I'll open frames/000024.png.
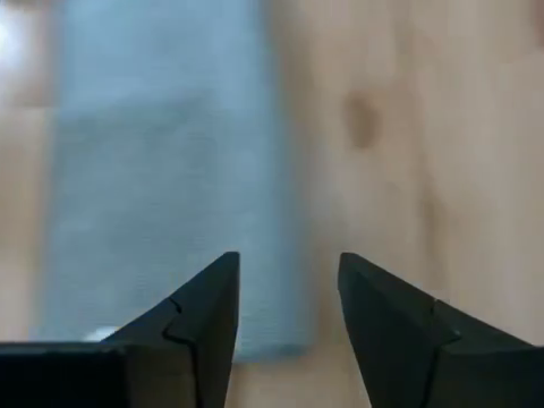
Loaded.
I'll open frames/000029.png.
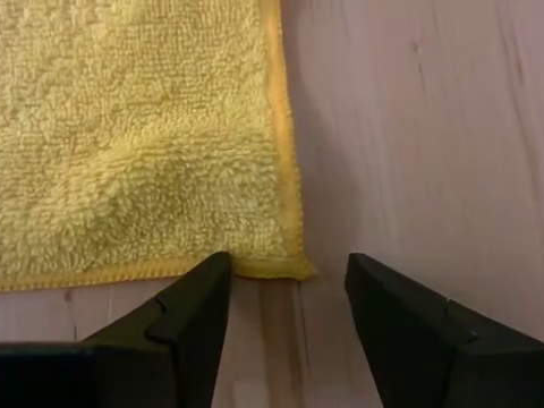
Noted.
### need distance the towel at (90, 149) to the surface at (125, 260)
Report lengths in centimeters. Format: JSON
{"answer_cm": 3.4}

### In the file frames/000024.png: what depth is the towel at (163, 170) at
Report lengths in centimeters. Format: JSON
{"answer_cm": 21.2}

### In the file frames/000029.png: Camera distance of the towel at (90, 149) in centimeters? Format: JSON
{"answer_cm": 10.4}

